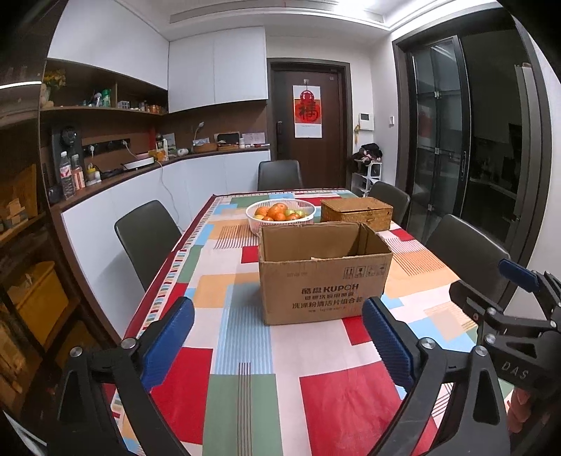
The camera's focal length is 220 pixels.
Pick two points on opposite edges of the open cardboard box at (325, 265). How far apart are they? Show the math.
Real size ≈ 20.4 cm
Edge pixels: (322, 222), (330, 320)
Apparent size = √((330 - 322)² + (320 - 222)²) = 98 px
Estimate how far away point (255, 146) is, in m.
2.011
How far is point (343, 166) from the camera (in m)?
2.484
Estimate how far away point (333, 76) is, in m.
2.014
